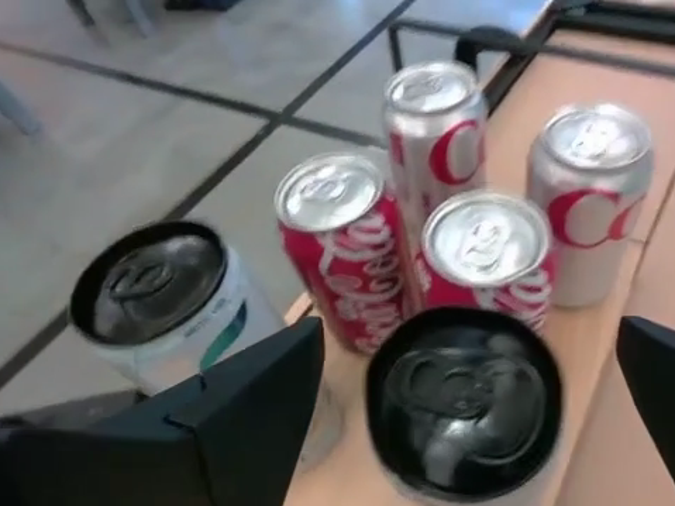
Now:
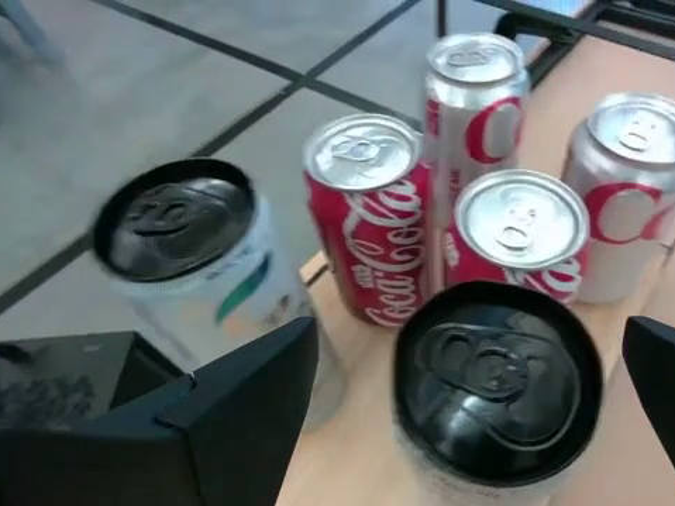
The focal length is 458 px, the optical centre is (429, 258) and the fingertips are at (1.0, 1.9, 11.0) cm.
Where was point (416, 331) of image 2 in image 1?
[385, 363]
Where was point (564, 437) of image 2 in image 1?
[533, 446]
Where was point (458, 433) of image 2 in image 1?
[433, 455]
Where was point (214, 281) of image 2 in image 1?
[193, 336]
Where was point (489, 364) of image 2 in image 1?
[456, 385]
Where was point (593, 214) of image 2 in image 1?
[558, 223]
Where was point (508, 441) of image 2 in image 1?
[480, 457]
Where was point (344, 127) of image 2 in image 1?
[309, 170]
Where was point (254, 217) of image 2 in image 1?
[225, 271]
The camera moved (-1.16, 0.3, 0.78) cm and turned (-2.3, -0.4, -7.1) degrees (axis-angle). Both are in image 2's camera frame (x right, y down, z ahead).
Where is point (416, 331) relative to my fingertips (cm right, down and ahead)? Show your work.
In image 1: (385, 363)
Lens distortion: small
Without the rotation = (385, 363) rotated by (2.3, 0.4, 7.1) degrees = (377, 338)
Disparity in x = 377 - 416 = -39 px
Pixels from centre = 377 - 429 = -52 px
Depth = (focal length * move right - pixels from centre * move ahead) / disparity = (458 * (-1.16) - (-52) * 0.78) / (-39) = (-531.28 - (-40.56)) / (-39) = -490.72 / (-39) = 12.6 cm
Right of the camera = (x - centre x) * depth / focal length = (416 - 429) * 12.6 / 458 = -0.4 cm
Down from the camera = (y - centre y) * depth / focal length = (331 - 258) * 12.6 / 458 = 2.0 cm
Offset = (right, down, depth) - fingertips = (-0.4, 2.0, 12.6) - (1.0, 1.9, 11.0) = (-1.4, 0.1, 1.6) cm
Is that point where the fingertips would close? maybe
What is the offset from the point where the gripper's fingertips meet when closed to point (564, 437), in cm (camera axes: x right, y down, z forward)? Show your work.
In image 1: (533, 446)
Lens distortion: small
Without the rotation = (533, 446) rotated by (2.3, 0.4, 7.1) degrees = (512, 437)
Disparity in x = 512 - 564 = -52 px
Pixels from centre = 512 - 429 = 83 px
Depth = (focal length * move right - pixels from centre * move ahead) / disparity = (458 * (-1.16) - 83 * 0.78) / (-52) = (-531.28 - 64.74) / (-52) = -596.02 / (-52) = 11.5 cm
Right of the camera = (x - centre x) * depth / focal length = (564 - 429) * 11.5 / 458 = 3.4 cm
Down from the camera = (y - centre y) * depth / focal length = (437 - 258) * 11.5 / 458 = 4.5 cm
Offset = (right, down, depth) - fingertips = (3.4, 4.5, 11.5) - (1.0, 1.9, 11.0) = (2.4, 2.6, 0.5) cm
Is that point where the fingertips would close? no
